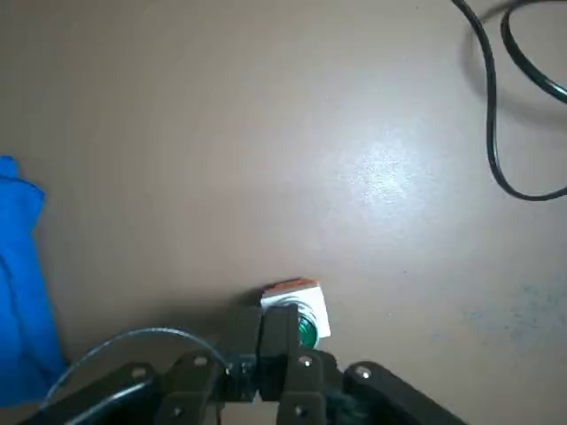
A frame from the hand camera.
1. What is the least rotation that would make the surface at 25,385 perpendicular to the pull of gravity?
19 degrees
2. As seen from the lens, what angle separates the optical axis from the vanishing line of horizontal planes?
84 degrees
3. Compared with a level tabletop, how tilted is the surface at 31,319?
68 degrees
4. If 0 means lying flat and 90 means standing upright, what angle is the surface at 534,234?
0 degrees
